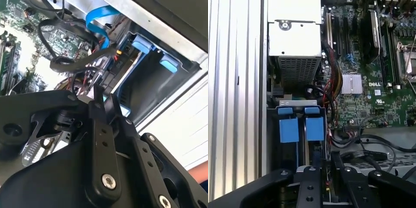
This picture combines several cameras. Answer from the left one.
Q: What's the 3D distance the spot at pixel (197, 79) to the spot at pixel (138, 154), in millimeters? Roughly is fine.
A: 100 mm
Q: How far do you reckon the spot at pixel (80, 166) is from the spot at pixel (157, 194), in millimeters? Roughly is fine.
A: 33 mm
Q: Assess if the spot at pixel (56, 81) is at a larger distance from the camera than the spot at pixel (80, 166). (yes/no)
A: yes
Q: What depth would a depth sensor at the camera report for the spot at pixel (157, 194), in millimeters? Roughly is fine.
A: 68 mm
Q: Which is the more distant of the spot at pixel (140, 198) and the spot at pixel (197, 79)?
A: the spot at pixel (197, 79)
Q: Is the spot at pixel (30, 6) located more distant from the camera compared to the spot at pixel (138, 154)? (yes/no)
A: yes
